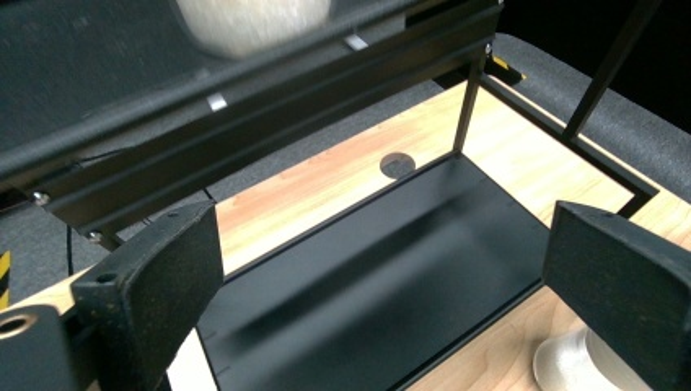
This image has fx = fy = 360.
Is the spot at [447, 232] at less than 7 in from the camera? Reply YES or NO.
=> NO
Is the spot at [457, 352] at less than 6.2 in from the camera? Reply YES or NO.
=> NO
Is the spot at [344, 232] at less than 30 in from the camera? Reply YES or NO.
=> YES
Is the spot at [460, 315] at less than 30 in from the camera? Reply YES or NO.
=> YES
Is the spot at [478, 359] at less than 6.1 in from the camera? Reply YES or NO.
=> NO
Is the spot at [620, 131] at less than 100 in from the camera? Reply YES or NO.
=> YES
